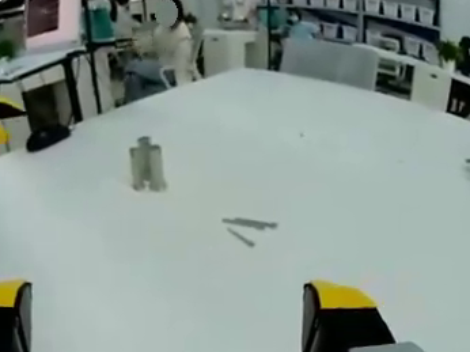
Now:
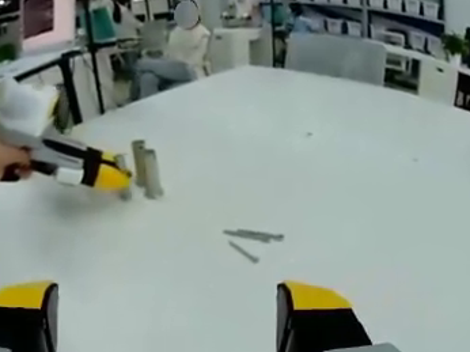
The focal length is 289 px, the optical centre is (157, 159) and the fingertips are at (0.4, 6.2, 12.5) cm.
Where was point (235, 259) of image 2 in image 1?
[234, 246]
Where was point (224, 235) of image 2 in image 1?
[223, 223]
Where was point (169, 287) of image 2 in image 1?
[174, 269]
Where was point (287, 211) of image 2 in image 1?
[281, 203]
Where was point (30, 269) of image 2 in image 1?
[39, 257]
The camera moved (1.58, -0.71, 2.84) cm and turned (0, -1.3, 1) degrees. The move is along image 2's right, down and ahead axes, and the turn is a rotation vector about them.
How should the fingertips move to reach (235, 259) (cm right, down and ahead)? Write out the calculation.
Same point in image 1: (234, 246)
Lens distortion: too large to triangulate
Depth ~ 26.9 cm
Right of the camera ~ 7.8 cm
Down from the camera ~ 10.0 cm
Offset = (right, down, depth) - fingertips = (7.8, 10.0, 26.9) - (0.4, 6.2, 12.5) = (7.4, 3.8, 14.4) cm
Would closing now pinch that exact spot? no
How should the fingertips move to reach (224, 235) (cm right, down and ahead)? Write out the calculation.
Same point in image 1: (223, 223)
Lens distortion: small
Without the rotation = (223, 223) rotated by (0, 1.3, -1) degrees = (231, 222)
Disparity in y = 222 - 235 = -13 px
Pixels from centre = 222 - 159 = 63 px
Depth = (focal length * move down - pixels from centre * move ahead) / disparity = (289 * (-0.71) - 63 * 2.84) / (-13) = (-205.19 - 178.92) / (-13) = -384.11 / (-13) = 29.5 cm
Right of the camera ~ 7.2 cm
Down from the camera ~ 8.2 cm
Offset = (right, down, depth) - fingertips = (7.2, 8.2, 29.5) - (0.4, 6.2, 12.5) = (6.8, 2.0, 17.0) cm
Would closing now pinch that exact spot? no
